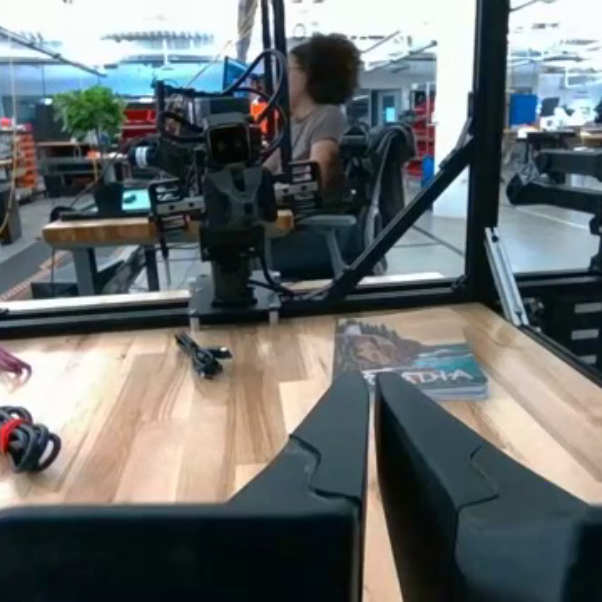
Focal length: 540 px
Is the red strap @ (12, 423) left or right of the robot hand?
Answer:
left
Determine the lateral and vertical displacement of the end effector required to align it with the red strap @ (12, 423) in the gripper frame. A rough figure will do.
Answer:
left by 28 centimetres, down by 19 centimetres
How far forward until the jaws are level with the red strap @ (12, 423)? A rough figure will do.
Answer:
29 centimetres
